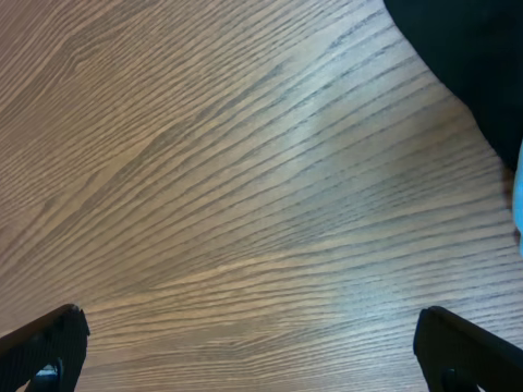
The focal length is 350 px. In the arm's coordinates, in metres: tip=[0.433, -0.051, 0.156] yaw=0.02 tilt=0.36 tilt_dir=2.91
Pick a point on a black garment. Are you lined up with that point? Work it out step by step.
Black garment: at (485, 41)
Going straight down, the gripper lands at: (334, 170)
Gap right in the picture ≈ 0.071 m
Gap up in the picture ≈ 0.079 m
Picture right, in the arm's axes = (cos(yaw), sin(yaw)) = (cos(0.02), sin(0.02)) = (1.000, 0.020)
Picture up, in the arm's axes = (-sin(yaw), cos(yaw)) = (-0.020, 1.000)
Move = gap right × picture right + gap up × picture up = 0.071 × (1.000, 0.020) + 0.079 × (-0.020, 1.000) = (0.069, 0.080) m
New position = tip + move = (0.433, -0.051) + (0.069, 0.080) = (0.502, 0.029) m
Length of the move = √(0.069² + 0.080²) = 0.106 m
Lined up (within 0.02 m)? 0.106 ≥ 0.02, so no
